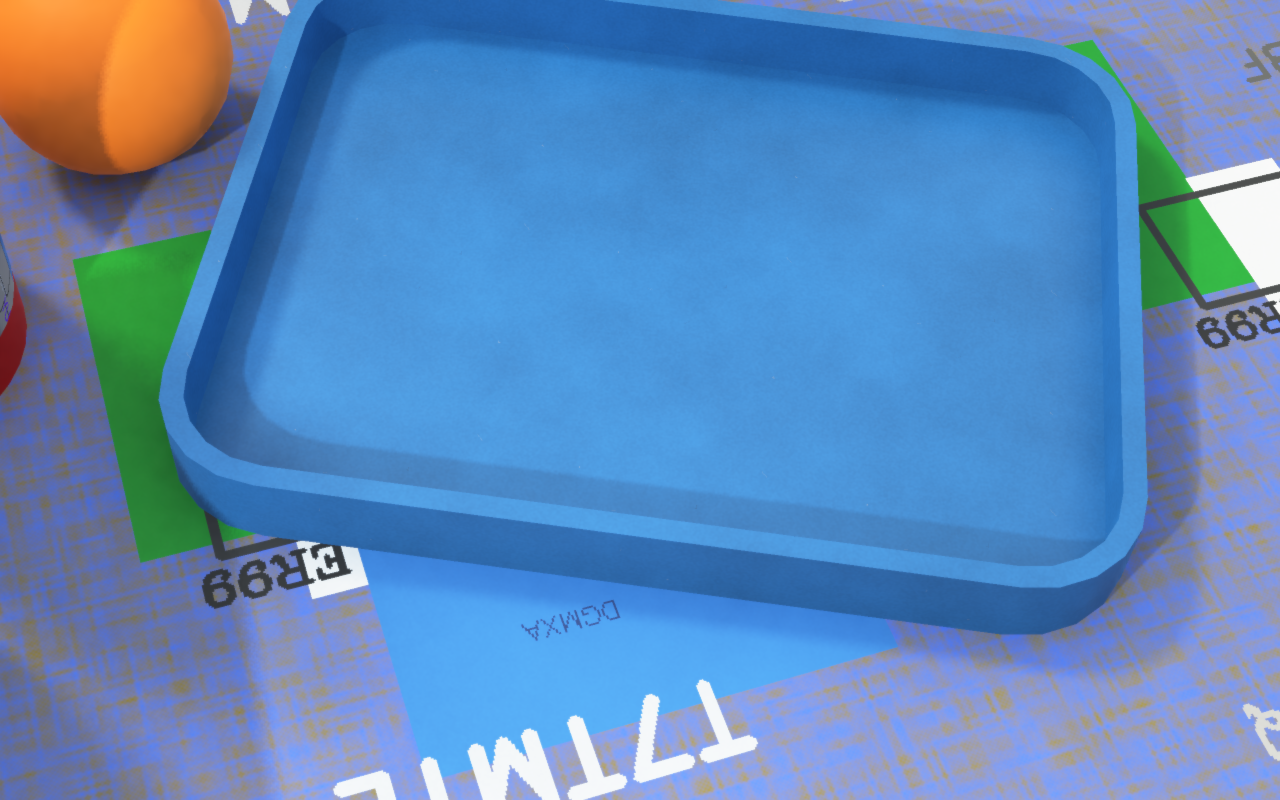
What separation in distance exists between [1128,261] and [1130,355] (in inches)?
1.14

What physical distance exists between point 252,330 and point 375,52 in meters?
0.099

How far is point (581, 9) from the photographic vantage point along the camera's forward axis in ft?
1.716

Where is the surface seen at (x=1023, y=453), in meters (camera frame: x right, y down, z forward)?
(0.089, 0.012, 0.457)

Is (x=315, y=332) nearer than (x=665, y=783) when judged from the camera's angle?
No

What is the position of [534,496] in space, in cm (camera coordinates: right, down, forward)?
(-2.4, 2.2, 44.4)

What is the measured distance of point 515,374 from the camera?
465mm

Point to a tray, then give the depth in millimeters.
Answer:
(681, 306), 479 millimeters

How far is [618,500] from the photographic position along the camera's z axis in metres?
0.444

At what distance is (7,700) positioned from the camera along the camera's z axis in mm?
411

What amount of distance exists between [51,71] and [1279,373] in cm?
30.2

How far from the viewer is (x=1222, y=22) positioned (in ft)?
1.818

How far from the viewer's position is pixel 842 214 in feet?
1.640

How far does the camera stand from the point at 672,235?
19.41 inches

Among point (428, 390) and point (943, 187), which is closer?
point (428, 390)

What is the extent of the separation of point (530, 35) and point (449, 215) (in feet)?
0.222

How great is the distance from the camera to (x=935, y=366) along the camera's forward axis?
471 mm

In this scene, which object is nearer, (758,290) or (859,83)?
(758,290)
